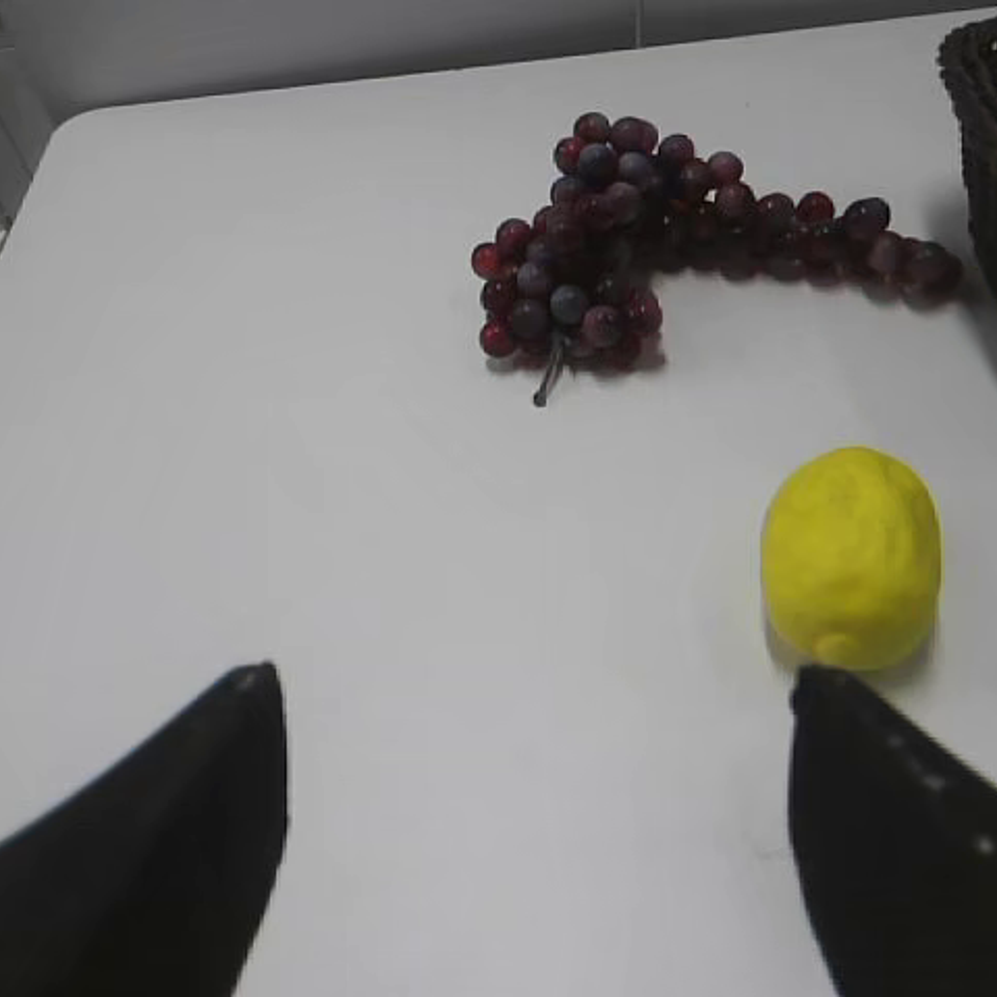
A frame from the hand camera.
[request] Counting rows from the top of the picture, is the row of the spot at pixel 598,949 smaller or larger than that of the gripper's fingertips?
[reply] Larger
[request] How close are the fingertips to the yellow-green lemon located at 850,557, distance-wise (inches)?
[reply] Approximately 9.5 inches
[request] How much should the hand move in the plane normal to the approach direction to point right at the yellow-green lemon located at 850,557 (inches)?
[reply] Right by 4.2 inches; down by 2.8 inches
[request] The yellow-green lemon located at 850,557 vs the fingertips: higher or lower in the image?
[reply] Higher
